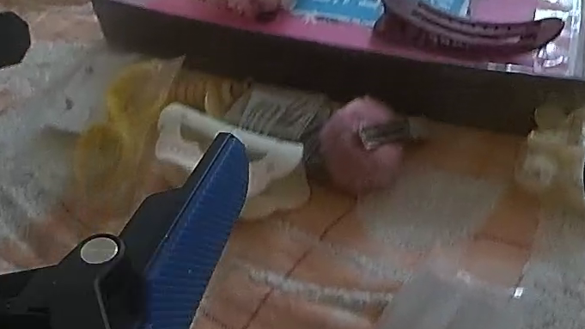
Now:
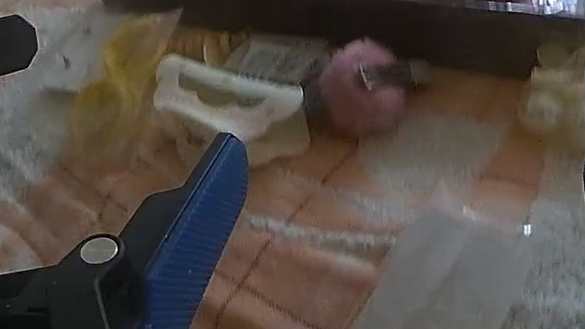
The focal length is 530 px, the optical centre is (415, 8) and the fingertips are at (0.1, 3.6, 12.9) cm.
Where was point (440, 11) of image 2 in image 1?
[440, 68]
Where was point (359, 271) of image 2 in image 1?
[355, 326]
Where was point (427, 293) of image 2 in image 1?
out of view
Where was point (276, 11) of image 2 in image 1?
[277, 62]
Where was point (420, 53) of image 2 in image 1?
[419, 109]
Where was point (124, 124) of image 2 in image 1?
[125, 169]
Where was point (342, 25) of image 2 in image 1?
[342, 77]
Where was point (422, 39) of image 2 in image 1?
[421, 94]
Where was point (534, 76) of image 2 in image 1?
[531, 137]
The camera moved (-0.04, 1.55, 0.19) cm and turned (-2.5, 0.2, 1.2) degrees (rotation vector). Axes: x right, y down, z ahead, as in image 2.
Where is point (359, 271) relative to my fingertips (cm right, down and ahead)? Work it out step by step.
In image 1: (355, 326)
Lens distortion: too large to triangulate
Depth by eye ≈ 15.9 cm
Right of the camera ≈ -1.8 cm
Down from the camera ≈ 8.7 cm
From the fingertips = (right, down, depth) − fingertips = (-1.8, 8.7, 15.9) − (0.1, 3.6, 12.9) = (-1.9, 5.1, 3.0) cm
Between the fingers? no
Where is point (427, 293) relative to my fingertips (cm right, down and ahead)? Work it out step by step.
In image 1: out of view, so can't triangulate
Depth by eye ≈ 13.7 cm
Right of the camera ≈ 0.3 cm
Down from the camera ≈ 8.3 cm
From the fingertips = (right, down, depth) − fingertips = (0.3, 8.3, 13.7) − (0.1, 3.6, 12.9) = (0.2, 4.7, 0.8) cm
Between the fingers? no
